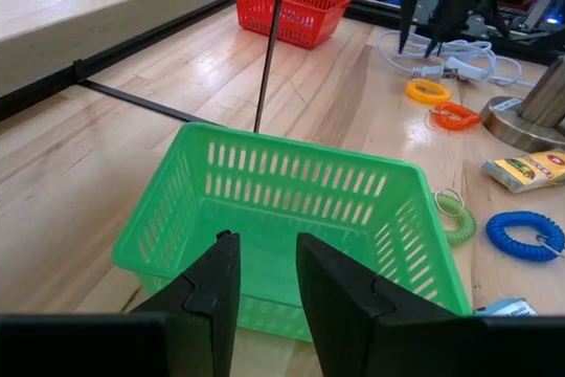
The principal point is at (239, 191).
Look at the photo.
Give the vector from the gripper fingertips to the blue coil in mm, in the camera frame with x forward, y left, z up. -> (129, -201, -24)
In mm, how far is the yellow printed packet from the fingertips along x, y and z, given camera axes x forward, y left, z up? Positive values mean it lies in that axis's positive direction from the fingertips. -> (182, -247, 37)
